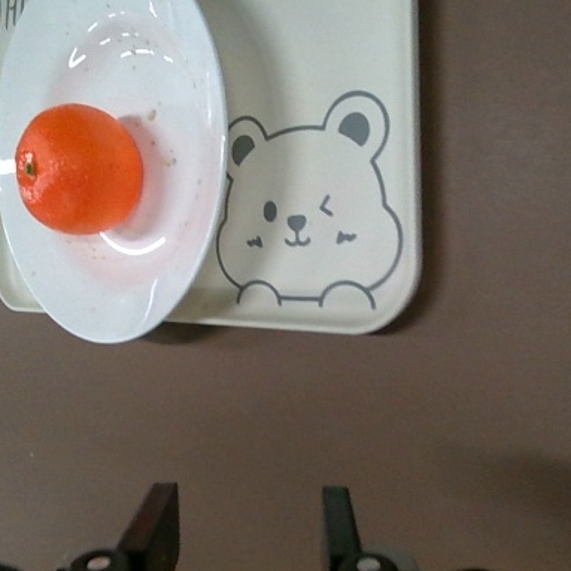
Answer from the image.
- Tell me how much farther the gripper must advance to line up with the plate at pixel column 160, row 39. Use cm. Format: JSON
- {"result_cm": 18.7}
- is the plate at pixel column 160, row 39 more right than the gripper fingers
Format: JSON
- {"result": false}
